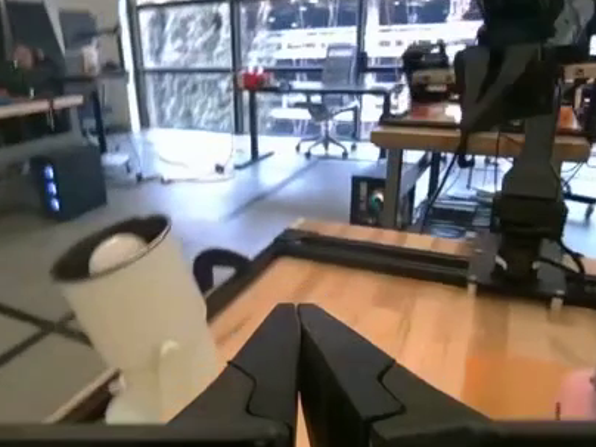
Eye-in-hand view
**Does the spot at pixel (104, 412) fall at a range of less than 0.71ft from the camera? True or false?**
False.

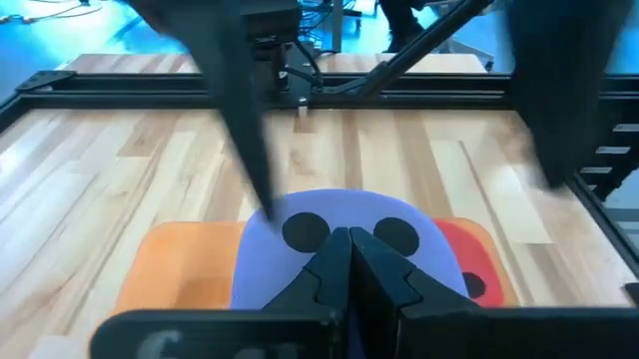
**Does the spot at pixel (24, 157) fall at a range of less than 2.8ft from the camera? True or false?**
True.

